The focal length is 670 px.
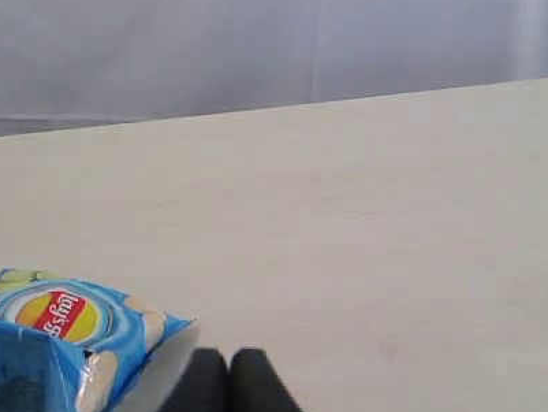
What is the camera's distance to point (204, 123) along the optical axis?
2.195 ft

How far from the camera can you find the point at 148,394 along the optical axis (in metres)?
0.354

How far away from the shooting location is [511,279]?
1.404 ft

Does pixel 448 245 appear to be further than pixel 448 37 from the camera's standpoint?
No

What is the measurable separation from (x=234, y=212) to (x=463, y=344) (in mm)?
204

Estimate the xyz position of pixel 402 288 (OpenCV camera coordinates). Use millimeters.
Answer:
(79, 51, 424)

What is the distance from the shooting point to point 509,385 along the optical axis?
13.88 inches

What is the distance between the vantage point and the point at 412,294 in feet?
1.373

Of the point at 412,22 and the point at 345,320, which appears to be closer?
the point at 345,320

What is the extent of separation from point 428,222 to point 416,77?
0.495 metres

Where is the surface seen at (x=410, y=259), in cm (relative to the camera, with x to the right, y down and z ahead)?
(8.9, 3.5, 45.2)

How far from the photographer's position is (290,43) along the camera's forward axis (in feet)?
2.969

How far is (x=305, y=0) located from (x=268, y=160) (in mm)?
358

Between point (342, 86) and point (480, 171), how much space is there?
1.371 ft

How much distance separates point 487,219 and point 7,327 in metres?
0.334

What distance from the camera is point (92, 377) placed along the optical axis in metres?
0.293

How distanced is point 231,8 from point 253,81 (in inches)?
4.05

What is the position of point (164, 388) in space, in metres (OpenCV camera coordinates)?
(-0.059, 0.098, 0.358)

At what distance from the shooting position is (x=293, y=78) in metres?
0.933

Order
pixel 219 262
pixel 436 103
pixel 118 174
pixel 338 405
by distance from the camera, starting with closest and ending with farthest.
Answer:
pixel 338 405, pixel 219 262, pixel 118 174, pixel 436 103

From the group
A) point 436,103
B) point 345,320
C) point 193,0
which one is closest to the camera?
point 345,320

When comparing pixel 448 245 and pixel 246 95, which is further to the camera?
pixel 246 95

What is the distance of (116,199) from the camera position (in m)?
0.544
